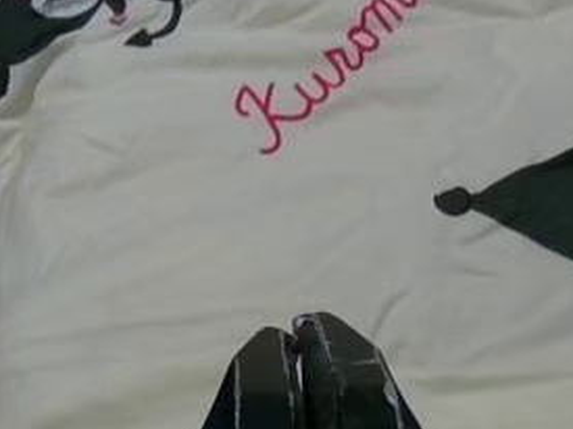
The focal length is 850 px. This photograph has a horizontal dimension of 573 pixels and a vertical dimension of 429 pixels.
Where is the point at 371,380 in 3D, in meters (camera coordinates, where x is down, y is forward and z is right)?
(0.017, 0.085, 0.009)

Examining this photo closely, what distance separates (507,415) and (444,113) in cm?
15.6

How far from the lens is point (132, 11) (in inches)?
20.04

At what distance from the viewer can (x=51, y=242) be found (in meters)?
0.426

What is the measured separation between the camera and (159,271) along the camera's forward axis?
0.402m

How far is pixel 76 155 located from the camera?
17.92 inches

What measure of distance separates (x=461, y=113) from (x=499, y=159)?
1.33 inches

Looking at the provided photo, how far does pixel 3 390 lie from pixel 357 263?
0.577ft

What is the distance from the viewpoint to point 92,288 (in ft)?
1.329

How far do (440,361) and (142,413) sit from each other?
13.1 centimetres

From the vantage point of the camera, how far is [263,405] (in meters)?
0.083

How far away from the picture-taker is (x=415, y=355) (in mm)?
365

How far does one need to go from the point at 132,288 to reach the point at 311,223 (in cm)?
9.0

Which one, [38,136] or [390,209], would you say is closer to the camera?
[390,209]

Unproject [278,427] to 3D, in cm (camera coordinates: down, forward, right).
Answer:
(2.0, 8.0, -0.1)

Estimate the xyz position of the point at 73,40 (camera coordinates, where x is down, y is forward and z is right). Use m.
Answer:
(-0.102, 0.506, -0.126)

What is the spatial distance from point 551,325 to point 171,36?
0.869ft

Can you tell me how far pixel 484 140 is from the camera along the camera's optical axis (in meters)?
0.420

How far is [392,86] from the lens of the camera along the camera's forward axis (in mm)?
449
